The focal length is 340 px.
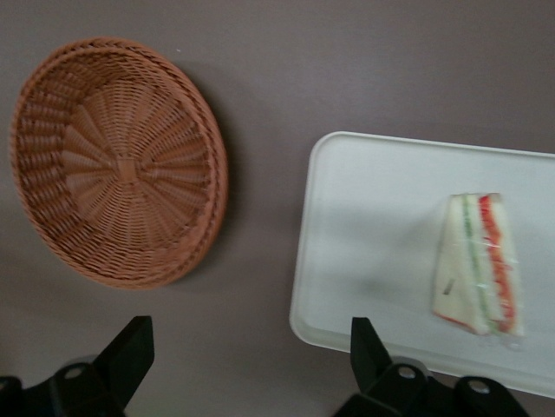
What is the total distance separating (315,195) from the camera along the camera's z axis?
399mm

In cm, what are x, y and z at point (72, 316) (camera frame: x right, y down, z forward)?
(-32.4, 16.2, 52.2)

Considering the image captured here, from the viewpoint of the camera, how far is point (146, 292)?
1.580 ft

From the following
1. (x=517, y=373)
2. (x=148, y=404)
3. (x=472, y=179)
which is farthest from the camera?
(x=148, y=404)

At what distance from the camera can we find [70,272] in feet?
1.659

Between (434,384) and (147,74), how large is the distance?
15.93 inches

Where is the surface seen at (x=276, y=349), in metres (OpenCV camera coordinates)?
(-0.005, 0.184, 0.453)

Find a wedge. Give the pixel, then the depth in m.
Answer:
(479, 265), 0.313 m

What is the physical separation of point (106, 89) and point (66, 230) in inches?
7.63

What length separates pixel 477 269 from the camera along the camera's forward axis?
0.312 meters

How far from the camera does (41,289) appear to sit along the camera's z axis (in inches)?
20.69

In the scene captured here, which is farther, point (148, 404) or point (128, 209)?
point (148, 404)

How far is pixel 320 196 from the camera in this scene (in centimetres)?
39.8

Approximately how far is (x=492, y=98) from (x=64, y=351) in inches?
27.13

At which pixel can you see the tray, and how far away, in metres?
(364, 226), 0.394 metres

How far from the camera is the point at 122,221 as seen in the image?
1.484 ft

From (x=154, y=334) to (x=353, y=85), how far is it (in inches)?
17.07

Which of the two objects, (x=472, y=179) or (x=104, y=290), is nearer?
(x=472, y=179)

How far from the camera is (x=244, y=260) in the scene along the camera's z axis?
43.7cm
